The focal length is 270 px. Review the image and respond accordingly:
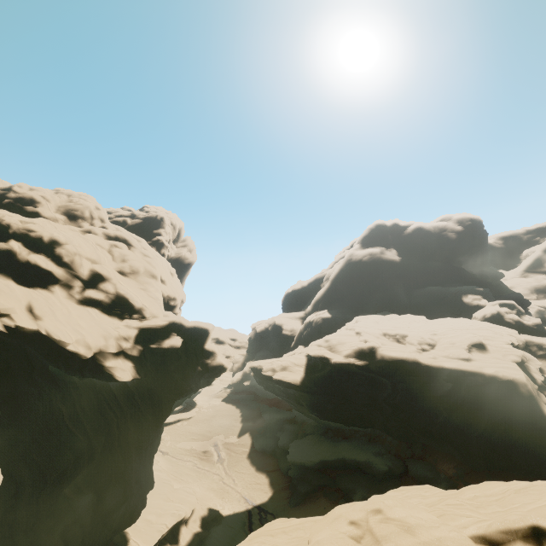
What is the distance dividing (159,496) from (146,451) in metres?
12.9

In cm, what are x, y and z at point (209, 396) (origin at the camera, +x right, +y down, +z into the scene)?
(-1647, 3195, 7075)

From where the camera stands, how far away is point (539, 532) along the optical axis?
668cm

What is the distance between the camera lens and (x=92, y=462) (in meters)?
20.9

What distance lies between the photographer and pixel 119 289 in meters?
29.3

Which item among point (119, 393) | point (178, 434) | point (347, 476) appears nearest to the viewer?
point (119, 393)

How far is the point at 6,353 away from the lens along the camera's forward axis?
65.3 feet

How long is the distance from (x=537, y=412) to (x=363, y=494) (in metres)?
19.1

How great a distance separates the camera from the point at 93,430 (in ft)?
69.2

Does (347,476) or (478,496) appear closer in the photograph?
(478,496)

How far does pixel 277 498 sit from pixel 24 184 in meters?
55.5

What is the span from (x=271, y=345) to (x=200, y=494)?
4186cm

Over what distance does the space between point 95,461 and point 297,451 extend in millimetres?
25177

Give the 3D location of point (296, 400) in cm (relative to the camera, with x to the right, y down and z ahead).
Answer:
(344, 1869, 4000)

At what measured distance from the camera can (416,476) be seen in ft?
94.1

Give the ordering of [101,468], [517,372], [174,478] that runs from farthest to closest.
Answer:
[174,478] > [517,372] > [101,468]

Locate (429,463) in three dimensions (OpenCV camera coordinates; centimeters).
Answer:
(1689, 2057, 2945)

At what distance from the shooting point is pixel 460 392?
1104 inches

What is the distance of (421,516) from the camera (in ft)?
27.7

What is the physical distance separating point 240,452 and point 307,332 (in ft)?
89.2

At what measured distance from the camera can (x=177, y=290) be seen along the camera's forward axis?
40.5m

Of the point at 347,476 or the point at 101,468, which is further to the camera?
the point at 347,476

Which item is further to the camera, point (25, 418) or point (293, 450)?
point (293, 450)
